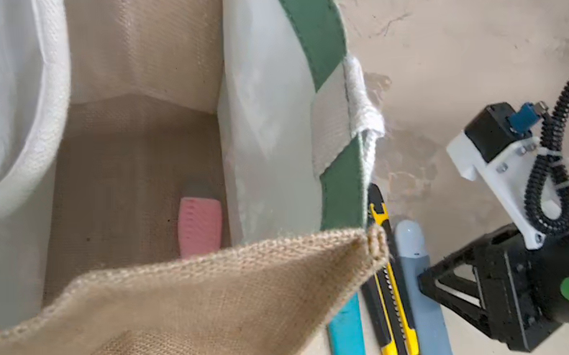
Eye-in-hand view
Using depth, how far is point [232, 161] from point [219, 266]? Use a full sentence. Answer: The Euclidean distance from point [232, 161] to point [219, 266] measures 18.1 cm.
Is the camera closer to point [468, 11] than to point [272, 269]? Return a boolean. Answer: false
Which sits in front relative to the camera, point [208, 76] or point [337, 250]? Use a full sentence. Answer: Of point [208, 76] and point [337, 250], the one in front from the camera's view is point [337, 250].
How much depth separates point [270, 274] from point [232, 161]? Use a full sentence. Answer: In this image, point [232, 161] is behind point [270, 274] by roughly 16.2 cm.
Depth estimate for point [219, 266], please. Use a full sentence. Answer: From the lens, point [219, 266] is about 14.6 cm away.
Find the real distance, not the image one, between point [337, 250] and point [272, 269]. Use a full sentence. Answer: The straight-line distance between point [337, 250] and point [272, 269] is 2.2 cm.
